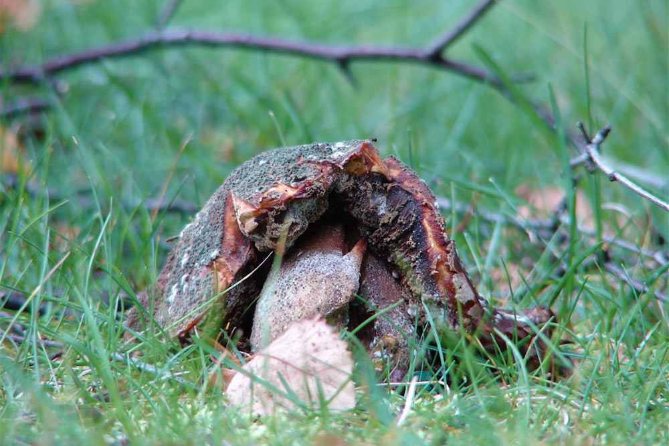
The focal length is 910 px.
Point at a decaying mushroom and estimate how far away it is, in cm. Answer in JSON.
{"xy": [326, 256], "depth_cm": 28.8}
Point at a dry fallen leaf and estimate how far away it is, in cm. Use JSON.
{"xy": [298, 371], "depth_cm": 26.4}
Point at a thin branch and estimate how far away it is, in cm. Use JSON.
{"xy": [408, 401], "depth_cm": 26.1}
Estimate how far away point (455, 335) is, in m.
0.283
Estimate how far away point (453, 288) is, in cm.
28.2
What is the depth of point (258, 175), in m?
0.286
